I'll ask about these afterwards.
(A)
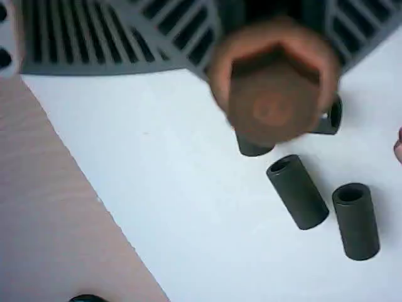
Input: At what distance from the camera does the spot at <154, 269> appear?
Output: Approximately 20.0 centimeters.
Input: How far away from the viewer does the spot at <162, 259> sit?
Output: It's about 20.5 centimeters away.
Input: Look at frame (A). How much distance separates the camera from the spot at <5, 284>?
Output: About 16.9 centimeters from the camera.
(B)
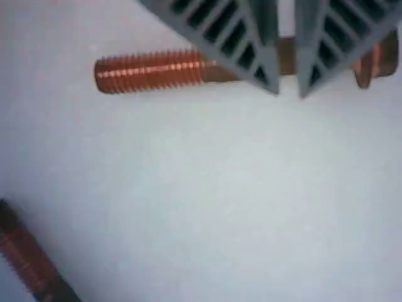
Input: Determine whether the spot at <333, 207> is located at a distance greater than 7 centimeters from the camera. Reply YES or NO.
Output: YES
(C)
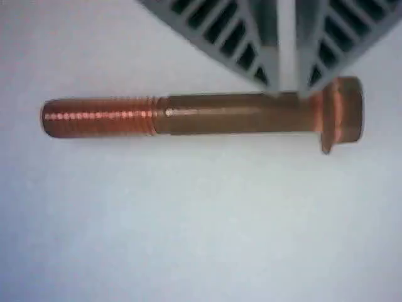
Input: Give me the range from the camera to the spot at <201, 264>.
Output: Somewhere near 15.5 centimeters.
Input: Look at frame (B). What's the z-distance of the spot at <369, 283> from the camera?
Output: Maybe 14.8 centimeters.
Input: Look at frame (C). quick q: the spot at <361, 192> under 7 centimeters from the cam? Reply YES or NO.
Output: NO
